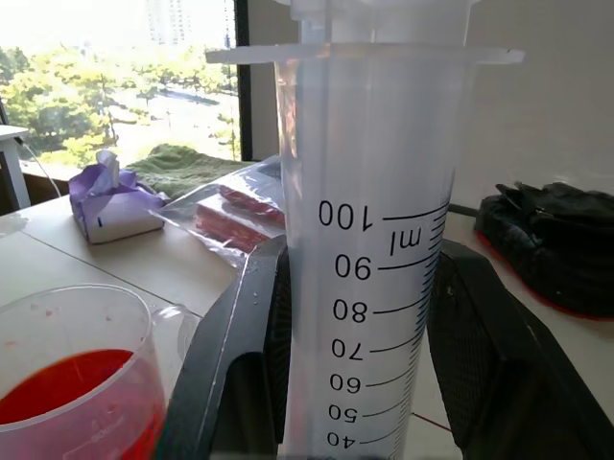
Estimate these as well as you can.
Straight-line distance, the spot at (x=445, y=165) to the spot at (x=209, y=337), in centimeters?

5

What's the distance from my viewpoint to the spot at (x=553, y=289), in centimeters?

37

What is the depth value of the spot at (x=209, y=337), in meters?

0.06

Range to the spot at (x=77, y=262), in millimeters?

442

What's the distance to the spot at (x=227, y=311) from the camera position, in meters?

0.07

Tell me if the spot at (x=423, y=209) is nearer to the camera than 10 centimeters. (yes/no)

yes

